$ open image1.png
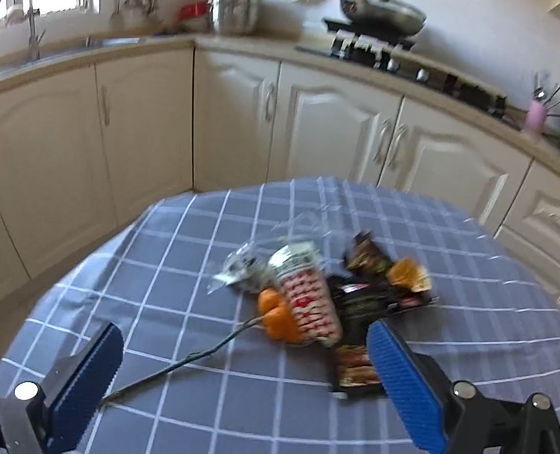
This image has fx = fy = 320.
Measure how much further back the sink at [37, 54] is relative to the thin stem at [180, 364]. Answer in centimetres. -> 67.5 cm
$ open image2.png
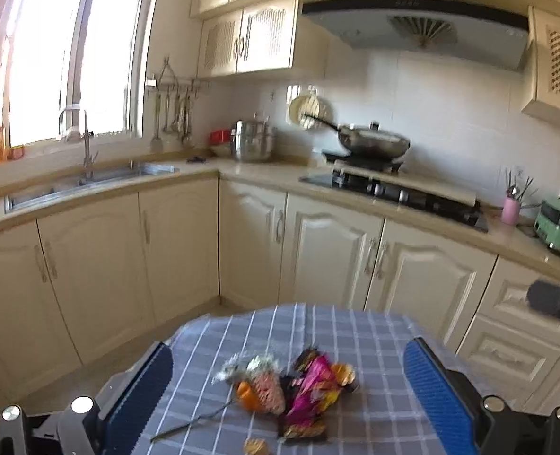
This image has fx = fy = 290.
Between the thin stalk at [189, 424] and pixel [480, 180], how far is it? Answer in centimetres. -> 145.4 cm
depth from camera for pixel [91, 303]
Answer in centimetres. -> 96.1 cm
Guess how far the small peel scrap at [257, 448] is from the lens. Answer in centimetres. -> 22.4 cm
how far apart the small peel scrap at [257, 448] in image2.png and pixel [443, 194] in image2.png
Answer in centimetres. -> 96.3 cm
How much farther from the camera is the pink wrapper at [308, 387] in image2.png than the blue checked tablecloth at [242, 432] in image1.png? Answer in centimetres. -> 12.8 cm
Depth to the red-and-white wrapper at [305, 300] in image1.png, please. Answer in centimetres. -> 20.4 cm
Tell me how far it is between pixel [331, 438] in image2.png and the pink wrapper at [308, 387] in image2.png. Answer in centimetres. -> 6.8 cm
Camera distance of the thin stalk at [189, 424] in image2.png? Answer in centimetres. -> 25.8 cm
